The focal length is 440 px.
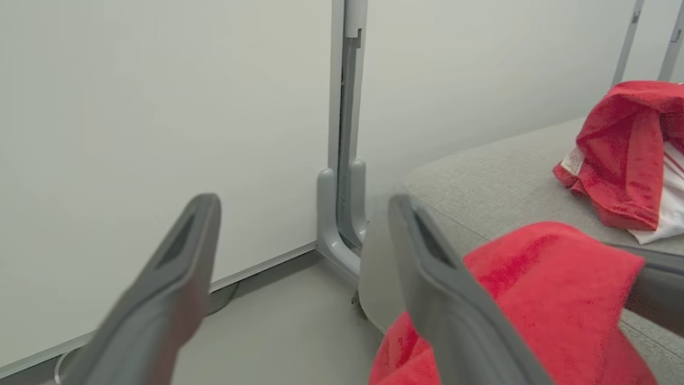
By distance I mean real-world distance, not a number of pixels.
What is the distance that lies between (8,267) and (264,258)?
0.414 meters

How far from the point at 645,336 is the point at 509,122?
882 millimetres

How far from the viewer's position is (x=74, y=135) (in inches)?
21.72

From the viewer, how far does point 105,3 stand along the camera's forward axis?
0.513 metres

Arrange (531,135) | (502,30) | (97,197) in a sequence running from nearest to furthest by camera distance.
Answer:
(97,197) < (531,135) < (502,30)

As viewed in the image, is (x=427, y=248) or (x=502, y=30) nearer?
(x=427, y=248)

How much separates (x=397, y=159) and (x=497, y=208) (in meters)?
0.468

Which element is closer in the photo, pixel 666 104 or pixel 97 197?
pixel 666 104

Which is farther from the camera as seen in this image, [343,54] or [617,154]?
[343,54]

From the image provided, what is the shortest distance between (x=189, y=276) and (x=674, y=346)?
41.9cm

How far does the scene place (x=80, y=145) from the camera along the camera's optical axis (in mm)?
561

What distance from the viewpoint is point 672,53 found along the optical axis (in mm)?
1286

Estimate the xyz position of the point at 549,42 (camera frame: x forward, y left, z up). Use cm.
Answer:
(112.8, -53.1, 38.4)

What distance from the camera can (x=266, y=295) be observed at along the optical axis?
2.908 feet

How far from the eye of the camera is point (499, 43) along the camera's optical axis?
3.319 feet

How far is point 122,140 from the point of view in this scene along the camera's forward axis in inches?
23.32

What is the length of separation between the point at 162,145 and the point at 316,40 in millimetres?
302

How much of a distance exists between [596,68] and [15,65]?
1445 mm

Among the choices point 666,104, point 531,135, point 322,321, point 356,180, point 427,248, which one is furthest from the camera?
point 356,180

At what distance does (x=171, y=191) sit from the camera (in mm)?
670

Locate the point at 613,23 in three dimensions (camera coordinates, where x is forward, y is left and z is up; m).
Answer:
(1.287, -0.792, 0.492)

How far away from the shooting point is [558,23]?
3.663ft

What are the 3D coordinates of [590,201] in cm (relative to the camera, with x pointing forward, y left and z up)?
(50.7, -28.0, -0.9)
